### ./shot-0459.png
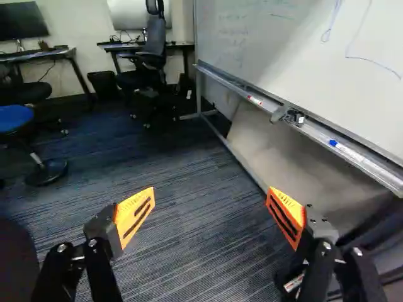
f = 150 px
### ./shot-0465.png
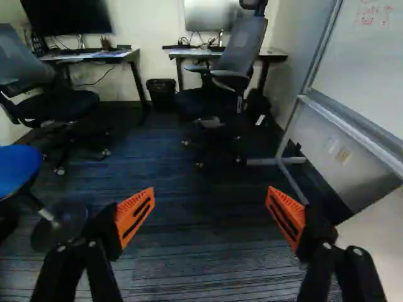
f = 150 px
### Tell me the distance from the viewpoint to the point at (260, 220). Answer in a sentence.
Relative to the camera, the point at (260, 220) sits at a depth of 102.3 cm.

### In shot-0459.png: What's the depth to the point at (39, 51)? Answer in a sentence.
The estimated depth of the point at (39, 51) from the camera is 182.7 cm.

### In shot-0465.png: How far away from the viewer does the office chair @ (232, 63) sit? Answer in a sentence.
The office chair @ (232, 63) lies at roughly 107.5 cm from the camera.

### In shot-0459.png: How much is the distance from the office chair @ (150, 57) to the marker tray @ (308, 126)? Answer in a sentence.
In the real scene, the office chair @ (150, 57) and the marker tray @ (308, 126) are separated by 152.4 cm, point to point.

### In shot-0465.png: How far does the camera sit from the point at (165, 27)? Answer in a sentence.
The point at (165, 27) is at a depth of 176.0 cm.

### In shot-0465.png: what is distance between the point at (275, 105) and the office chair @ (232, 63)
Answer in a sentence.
The real-world distance between the point at (275, 105) and the office chair @ (232, 63) is approximately 111.6 cm.

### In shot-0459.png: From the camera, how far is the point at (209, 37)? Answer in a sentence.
The point at (209, 37) appears at a camera distance of 125.3 cm.

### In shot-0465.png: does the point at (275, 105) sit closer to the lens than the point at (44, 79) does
no

